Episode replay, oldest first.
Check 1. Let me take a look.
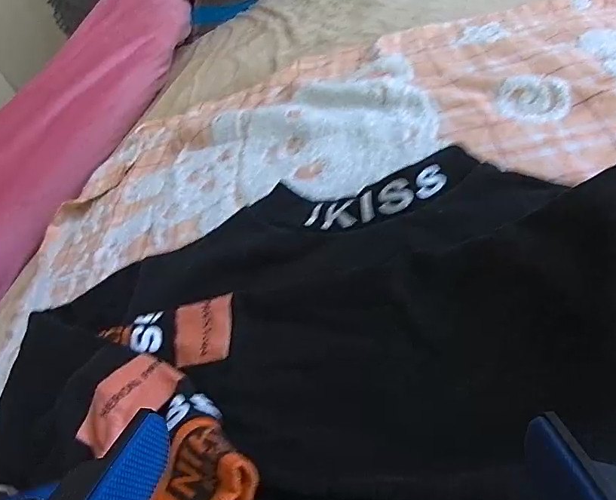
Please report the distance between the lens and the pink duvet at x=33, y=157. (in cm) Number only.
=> 60.5
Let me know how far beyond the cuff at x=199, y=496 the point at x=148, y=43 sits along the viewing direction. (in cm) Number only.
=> 58.8
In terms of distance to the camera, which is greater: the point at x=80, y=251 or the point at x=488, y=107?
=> point at x=80, y=251
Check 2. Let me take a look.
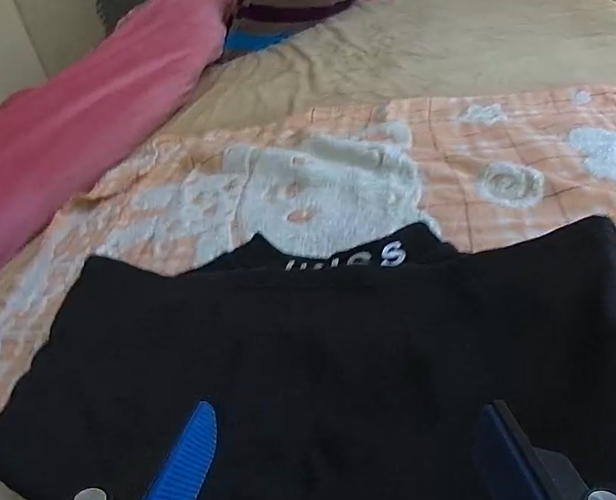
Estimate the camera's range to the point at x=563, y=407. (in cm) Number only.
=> 17.8
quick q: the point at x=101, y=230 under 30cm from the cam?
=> no
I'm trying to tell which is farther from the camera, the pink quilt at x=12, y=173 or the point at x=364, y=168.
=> pink quilt at x=12, y=173
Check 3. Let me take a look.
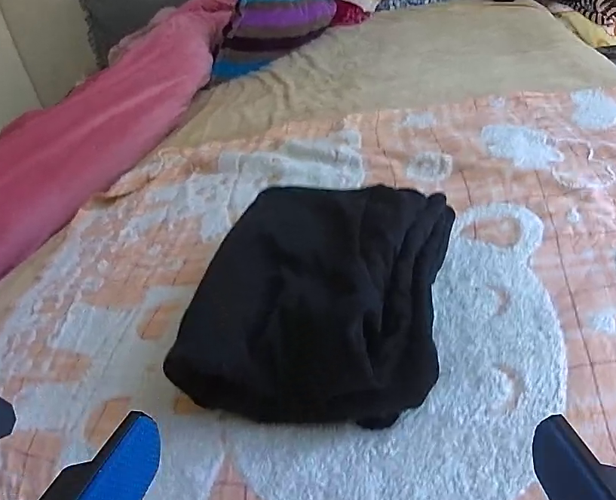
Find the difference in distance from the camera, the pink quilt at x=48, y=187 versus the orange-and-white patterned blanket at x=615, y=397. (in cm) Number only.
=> 51.5
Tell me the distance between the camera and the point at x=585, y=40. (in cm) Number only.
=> 121.6
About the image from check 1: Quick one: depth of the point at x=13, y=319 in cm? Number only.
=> 47.8
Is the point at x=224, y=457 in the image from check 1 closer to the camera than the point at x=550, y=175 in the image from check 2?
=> yes
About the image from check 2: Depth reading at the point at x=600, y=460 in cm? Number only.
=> 15.0
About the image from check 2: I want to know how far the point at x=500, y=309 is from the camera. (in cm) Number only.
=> 23.7
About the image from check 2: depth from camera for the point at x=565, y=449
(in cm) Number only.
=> 16.4
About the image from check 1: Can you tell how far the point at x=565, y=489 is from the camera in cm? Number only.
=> 7.6
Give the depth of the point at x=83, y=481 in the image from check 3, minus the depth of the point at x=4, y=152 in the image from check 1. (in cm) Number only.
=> -51.2
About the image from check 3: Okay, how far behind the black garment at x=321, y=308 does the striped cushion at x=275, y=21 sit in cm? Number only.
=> 89.5
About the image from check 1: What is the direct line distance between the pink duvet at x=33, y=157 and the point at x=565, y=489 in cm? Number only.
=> 73.3
